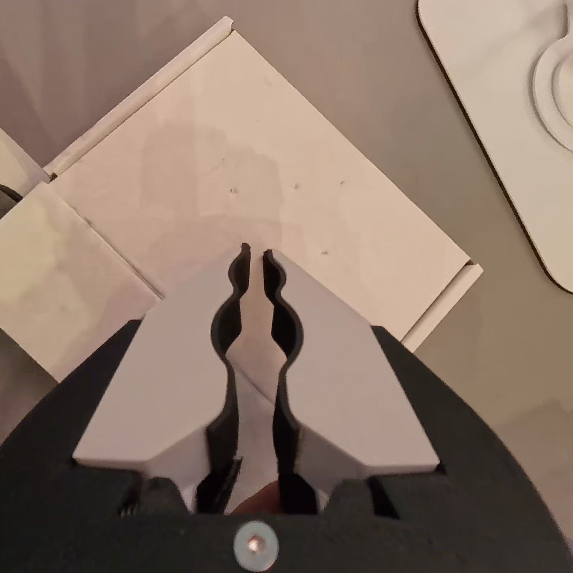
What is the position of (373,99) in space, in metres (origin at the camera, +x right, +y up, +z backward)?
(0.051, 0.114, -0.235)

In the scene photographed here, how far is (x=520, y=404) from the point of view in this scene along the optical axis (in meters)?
0.23

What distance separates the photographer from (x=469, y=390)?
222 mm

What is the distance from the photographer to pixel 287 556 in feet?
0.16

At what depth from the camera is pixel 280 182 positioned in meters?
0.16

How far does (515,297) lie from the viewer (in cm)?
23.7

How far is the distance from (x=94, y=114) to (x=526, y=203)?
0.26 meters

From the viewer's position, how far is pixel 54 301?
0.14 meters

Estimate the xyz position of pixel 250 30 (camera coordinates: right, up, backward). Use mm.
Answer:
(-23, 153, -223)

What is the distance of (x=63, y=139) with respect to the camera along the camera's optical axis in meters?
0.19

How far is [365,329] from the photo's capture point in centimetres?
9.6

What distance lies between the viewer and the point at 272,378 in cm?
14.6

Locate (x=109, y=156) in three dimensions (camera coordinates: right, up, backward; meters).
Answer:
(-0.073, 0.053, -0.146)
